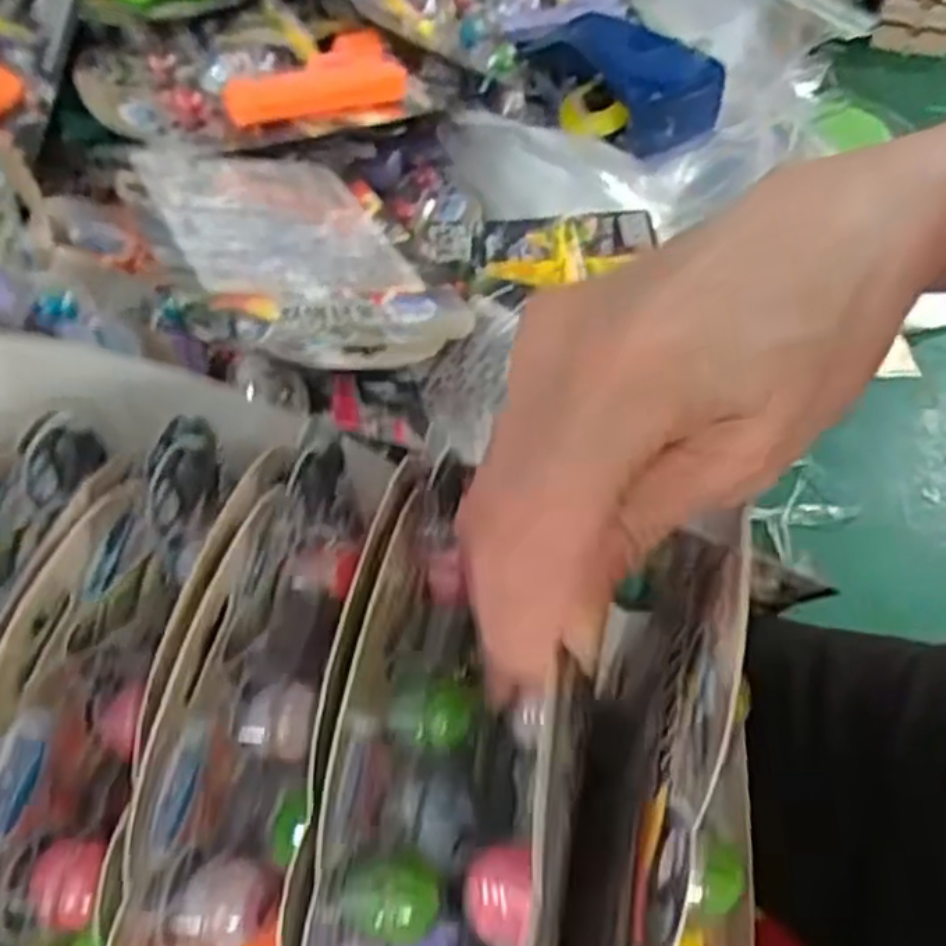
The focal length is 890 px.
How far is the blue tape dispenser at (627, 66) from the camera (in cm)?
69.7
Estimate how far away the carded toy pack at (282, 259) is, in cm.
44.8
